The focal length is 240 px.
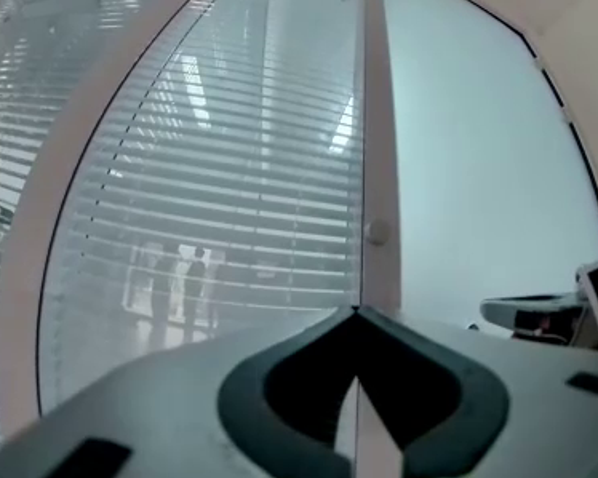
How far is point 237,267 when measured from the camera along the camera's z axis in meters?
0.289

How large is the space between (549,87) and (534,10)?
0.940 meters

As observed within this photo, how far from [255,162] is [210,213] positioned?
3.40 inches

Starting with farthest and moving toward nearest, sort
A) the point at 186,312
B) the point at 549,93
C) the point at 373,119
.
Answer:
the point at 549,93 > the point at 373,119 > the point at 186,312

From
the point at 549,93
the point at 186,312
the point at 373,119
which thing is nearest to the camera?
the point at 186,312

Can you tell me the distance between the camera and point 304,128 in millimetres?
328

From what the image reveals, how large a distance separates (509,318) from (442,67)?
610 mm

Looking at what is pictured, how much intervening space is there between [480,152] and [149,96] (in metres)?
0.635

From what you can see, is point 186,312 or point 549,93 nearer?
point 186,312

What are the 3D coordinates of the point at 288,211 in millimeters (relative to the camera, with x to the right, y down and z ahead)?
(-13, -34, 305)

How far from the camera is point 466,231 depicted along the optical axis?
14.36 inches

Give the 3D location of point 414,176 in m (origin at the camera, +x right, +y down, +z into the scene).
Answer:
(0.196, -0.103, 0.367)

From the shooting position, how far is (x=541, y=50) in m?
0.587

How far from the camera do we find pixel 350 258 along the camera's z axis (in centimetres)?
29.9

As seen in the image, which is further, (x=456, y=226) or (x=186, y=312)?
(x=456, y=226)

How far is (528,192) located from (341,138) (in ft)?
1.613

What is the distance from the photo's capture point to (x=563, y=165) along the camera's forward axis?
450 mm

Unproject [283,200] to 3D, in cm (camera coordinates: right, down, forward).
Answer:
(-2.0, -4.8, 30.7)

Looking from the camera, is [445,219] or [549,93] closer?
[445,219]

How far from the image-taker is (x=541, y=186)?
41.7 centimetres

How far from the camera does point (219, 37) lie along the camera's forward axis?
0.344m

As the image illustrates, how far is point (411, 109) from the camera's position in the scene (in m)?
0.396

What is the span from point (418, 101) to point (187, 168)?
1.467 ft
